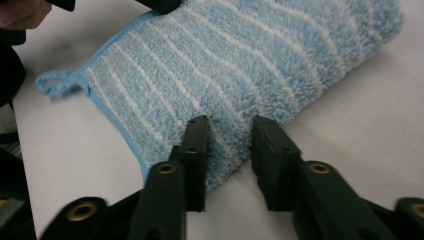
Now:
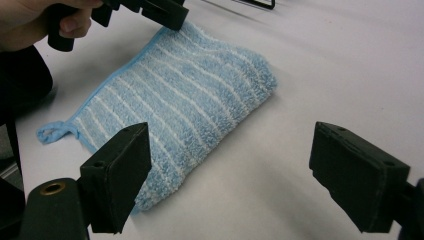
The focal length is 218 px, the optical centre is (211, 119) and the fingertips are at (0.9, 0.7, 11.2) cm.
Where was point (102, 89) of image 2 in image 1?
[124, 35]
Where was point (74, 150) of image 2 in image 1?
[84, 110]
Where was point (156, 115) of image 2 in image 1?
[198, 71]
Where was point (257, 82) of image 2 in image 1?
[366, 25]
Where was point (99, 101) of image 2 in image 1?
[119, 50]
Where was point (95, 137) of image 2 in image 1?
[112, 98]
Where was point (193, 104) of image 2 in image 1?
[258, 55]
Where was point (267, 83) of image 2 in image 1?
[385, 26]
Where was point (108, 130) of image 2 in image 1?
[129, 89]
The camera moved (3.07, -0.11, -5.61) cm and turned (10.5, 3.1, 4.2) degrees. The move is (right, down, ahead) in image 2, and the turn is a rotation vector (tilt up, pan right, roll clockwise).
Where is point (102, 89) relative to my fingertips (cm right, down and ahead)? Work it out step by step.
Match in image 1: (124, 35)
Lens distortion: small
Without the rotation = (124, 35) rotated by (-10.5, -3.1, -4.2) degrees = (110, 84)
Shift in x = 110 − 102 = 8 px, too small to triangulate
Depth ≈ 21.4 cm
Right of the camera = (x − centre x) × depth / focal length = (102 − 211) × 21.4 / 218 = -10.7 cm
Down from the camera = (y − centre y) × depth / focal length = (89 − 119) × 21.4 / 218 = -2.9 cm
Offset = (right, down, depth) − fingertips = (-10.7, -2.9, 21.4) − (0.9, 0.7, 11.2) = (-11.6, -3.6, 10.2) cm
If I closed now, would that point be between the fingertips? no
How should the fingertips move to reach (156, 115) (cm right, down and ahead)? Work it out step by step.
Match in image 1: (198, 71)
Lens distortion: small
Without the rotation = (198, 71) rotated by (-10.5, -3.1, -4.2) degrees = (185, 113)
Shift in x = 185 − 156 = 29 px
Pixels from centre = 185 − 211 = -26 px
Depth = (focal length × move right − pixels from centre × move ahead) / shift = (218 × 3.07 − (-26) × (-5.61)) / 29 = (669.26 − 145.86) / 29 = 523.4 / 29 = 18.0 cm
Right of the camera = (x − centre x) × depth / focal length = (156 − 211) × 18.0 / 218 = -4.5 cm
Down from the camera = (y − centre y) × depth / focal length = (115 − 119) × 18.0 / 218 = -0.3 cm
Offset = (right, down, depth) − fingertips = (-4.5, -0.3, 18.0) − (0.9, 0.7, 11.2) = (-5.4, -1.0, 6.8) cm
If I closed now, would that point be between the fingertips? no
